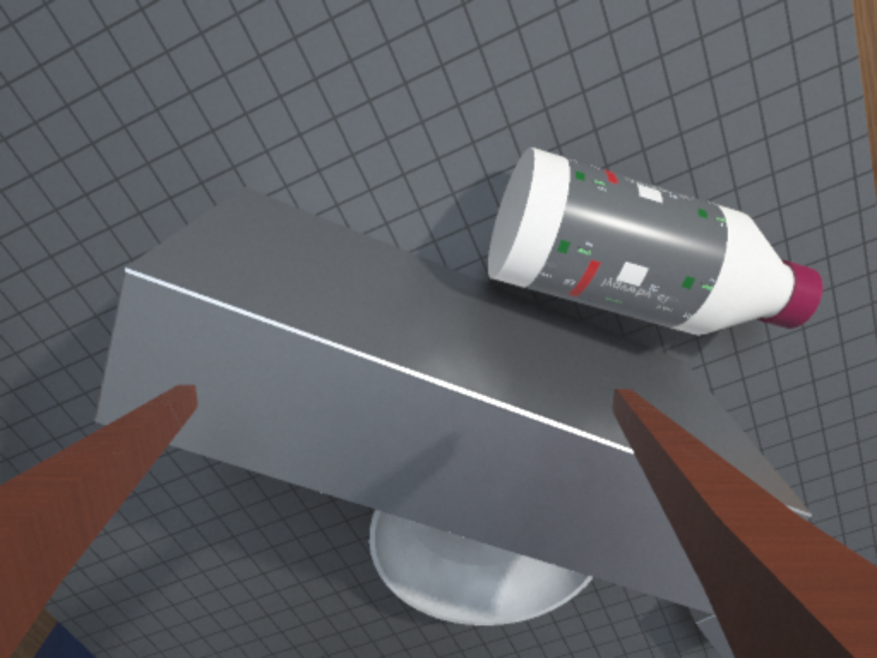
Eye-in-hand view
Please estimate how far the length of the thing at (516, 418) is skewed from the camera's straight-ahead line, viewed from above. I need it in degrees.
66°
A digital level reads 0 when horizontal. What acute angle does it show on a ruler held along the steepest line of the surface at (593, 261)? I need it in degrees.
6°
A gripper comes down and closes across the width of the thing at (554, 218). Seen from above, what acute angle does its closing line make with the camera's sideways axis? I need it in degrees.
73°
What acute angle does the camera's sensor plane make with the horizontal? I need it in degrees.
25°
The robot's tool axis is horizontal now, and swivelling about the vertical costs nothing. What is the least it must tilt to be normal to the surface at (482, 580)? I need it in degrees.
50°
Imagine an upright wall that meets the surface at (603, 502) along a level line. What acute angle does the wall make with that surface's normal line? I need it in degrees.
0°
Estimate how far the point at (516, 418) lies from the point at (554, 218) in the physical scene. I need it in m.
0.084 metres
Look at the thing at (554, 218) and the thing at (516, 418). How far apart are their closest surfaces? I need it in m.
0.013 metres
